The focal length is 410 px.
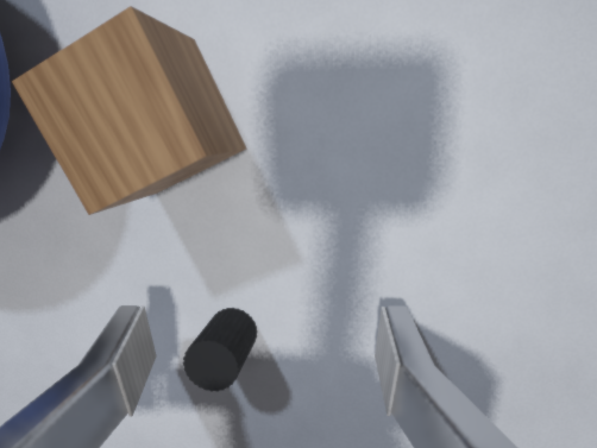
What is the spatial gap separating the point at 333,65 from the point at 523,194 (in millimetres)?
63

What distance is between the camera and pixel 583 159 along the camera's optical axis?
10.9cm

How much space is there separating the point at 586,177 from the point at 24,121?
0.166 metres

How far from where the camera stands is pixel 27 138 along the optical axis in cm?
13.3

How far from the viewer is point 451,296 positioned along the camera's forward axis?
123mm

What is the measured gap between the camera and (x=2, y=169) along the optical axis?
0.136 meters

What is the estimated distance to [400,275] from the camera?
124mm

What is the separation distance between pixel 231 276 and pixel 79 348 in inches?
2.61

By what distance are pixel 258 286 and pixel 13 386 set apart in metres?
0.108

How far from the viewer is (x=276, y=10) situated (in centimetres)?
11.3

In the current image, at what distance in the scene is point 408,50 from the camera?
110 millimetres

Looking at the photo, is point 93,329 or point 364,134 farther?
point 93,329

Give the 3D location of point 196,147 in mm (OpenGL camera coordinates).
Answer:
(-22, 16, -91)

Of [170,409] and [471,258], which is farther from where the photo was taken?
[170,409]

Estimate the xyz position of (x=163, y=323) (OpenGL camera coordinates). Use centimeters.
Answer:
(-4.6, -3.4, -14.1)

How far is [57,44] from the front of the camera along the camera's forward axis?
0.124 m
